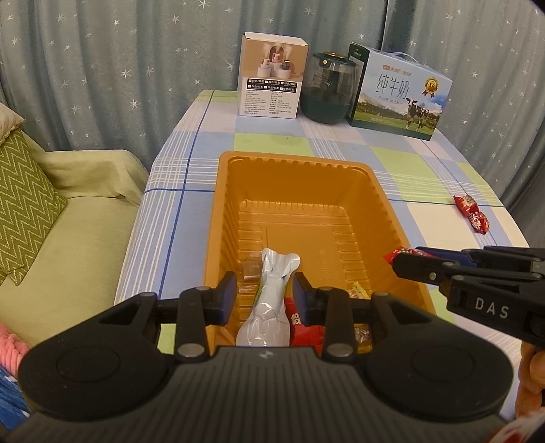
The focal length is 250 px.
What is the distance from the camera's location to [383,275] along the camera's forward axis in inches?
10.56

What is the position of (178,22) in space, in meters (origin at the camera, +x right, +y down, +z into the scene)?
(-0.250, -0.551, 0.537)

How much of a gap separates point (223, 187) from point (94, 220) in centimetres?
66.6

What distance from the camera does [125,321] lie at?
78mm

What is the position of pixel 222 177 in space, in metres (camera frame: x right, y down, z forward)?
(-0.050, -0.044, 0.289)

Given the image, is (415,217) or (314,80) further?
(314,80)

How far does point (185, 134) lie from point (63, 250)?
1.836 ft

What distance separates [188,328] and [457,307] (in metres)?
0.137

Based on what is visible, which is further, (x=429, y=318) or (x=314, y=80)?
(x=314, y=80)

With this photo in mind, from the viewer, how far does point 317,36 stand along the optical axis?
0.633m

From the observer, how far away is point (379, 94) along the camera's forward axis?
519 millimetres

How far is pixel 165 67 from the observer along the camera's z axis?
64.5 cm

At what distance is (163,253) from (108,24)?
2.422ft

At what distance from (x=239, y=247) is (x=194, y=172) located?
161 mm

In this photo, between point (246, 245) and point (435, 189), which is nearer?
point (246, 245)

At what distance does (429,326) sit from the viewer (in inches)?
2.42

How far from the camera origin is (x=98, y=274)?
57.8cm

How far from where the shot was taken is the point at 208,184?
37.5 centimetres

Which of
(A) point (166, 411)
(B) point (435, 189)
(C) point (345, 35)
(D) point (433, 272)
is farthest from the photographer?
(C) point (345, 35)

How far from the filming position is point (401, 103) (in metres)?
0.532

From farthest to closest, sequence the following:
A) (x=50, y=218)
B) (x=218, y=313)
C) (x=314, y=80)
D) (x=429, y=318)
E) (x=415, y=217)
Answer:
(x=50, y=218) > (x=314, y=80) > (x=415, y=217) > (x=218, y=313) > (x=429, y=318)

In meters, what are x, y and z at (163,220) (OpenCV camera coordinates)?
(-0.136, 0.007, 0.318)

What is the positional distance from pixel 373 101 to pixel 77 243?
0.923 m
